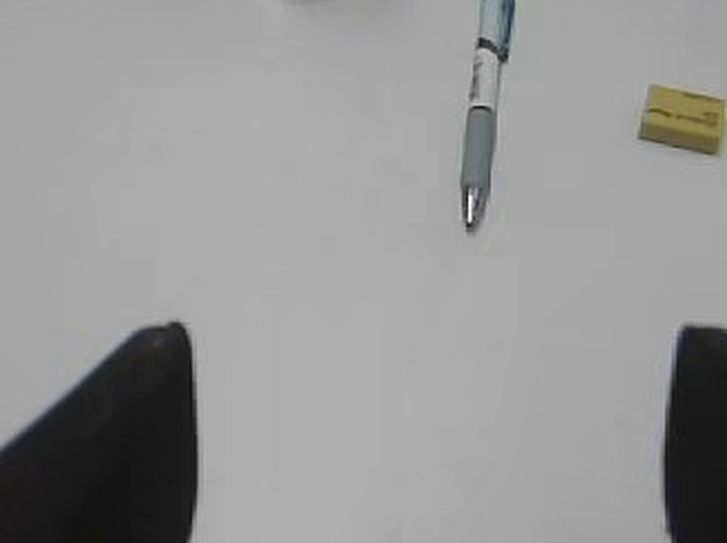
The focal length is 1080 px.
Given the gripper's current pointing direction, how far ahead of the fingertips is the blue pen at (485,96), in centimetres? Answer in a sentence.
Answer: To be level with the blue pen at (485,96), the gripper must still advance 32.5 cm.
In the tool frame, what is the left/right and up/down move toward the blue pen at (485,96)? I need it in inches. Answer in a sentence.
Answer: To center the blue pen at (485,96) on the tool axis, the gripper moves 1.2 in to the right and 3.1 in down.
